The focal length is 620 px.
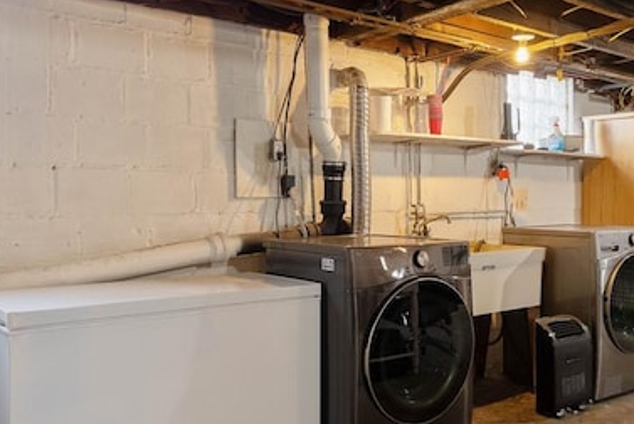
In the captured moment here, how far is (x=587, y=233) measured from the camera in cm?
341

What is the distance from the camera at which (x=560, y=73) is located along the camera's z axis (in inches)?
155

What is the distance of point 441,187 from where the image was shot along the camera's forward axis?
382cm

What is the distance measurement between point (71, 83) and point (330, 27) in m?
1.28

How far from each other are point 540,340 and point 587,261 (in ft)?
1.81

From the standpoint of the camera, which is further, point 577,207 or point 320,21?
point 577,207

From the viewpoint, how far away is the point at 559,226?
14.1 feet

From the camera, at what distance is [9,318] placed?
5.92ft

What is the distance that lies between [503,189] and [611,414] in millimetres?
1629

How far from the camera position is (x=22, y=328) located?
181 cm

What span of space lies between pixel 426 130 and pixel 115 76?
1.77 metres

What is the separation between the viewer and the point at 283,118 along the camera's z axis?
3174 millimetres

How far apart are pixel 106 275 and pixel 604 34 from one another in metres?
2.56

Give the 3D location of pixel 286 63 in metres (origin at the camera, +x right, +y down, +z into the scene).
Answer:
(-0.15, -0.75, 3.18)

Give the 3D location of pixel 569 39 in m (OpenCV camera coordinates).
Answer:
(1.26, -0.86, 3.05)

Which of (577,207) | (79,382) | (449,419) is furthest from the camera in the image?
(577,207)

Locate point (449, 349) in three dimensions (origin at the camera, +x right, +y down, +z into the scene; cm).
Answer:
(57, 58, 259)

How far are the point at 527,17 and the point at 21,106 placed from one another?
2.29 metres

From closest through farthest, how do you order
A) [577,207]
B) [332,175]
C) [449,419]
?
[449,419] < [332,175] < [577,207]

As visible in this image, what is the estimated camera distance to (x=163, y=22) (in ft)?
9.30

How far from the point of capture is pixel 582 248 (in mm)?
3422

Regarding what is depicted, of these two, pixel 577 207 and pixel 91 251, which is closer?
pixel 91 251

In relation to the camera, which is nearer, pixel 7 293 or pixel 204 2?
pixel 7 293
